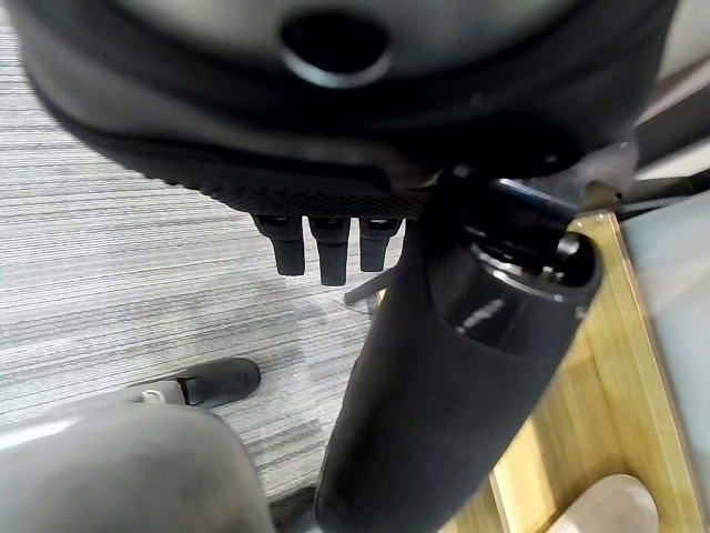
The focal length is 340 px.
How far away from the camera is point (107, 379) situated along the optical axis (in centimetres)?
47.5

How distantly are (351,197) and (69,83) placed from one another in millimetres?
46

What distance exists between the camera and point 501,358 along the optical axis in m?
0.055

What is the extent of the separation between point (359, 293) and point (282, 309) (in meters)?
0.130

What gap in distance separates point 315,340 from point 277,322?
0.225ft

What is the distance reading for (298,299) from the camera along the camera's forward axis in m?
0.560

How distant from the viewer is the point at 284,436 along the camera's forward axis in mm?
533

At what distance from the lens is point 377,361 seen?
7.0cm

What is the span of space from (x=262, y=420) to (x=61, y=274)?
0.352m

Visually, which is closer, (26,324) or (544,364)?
(544,364)

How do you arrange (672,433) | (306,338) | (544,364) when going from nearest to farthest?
(544,364) < (672,433) < (306,338)

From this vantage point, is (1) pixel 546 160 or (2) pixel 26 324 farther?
(2) pixel 26 324

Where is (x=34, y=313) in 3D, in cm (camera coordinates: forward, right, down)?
(45.9, -46.3, 4.6)

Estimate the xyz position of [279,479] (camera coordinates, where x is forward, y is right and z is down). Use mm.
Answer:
(525, -145, 310)

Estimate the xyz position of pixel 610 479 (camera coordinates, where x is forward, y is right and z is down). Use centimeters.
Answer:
(37.2, 26.4, 22.0)

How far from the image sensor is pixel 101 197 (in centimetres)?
49.3

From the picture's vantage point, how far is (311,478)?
540 mm

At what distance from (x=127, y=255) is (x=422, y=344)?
57.2 centimetres

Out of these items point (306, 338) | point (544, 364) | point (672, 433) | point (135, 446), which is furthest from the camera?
point (306, 338)

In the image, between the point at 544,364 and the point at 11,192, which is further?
the point at 11,192

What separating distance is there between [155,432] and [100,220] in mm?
443

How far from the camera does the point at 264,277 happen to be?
21.55 inches

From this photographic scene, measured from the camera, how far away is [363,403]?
2.93 inches
